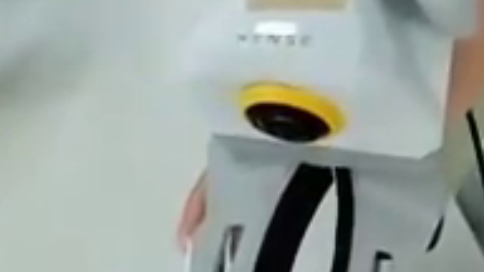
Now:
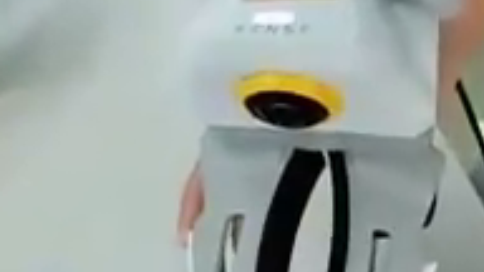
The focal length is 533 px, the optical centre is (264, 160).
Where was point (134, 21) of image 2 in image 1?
[127, 41]
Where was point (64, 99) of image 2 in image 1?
[53, 117]
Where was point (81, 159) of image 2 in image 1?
[67, 177]
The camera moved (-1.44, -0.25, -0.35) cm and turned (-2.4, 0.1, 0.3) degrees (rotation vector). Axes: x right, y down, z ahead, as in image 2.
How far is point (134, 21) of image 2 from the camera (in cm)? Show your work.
Match in image 1: (127, 41)
Lens distortion: too large to triangulate
Depth ≈ 77.4 cm
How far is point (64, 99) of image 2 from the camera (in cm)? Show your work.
Match in image 1: (53, 117)
Lens distortion: too large to triangulate
Depth ≈ 57.6 cm
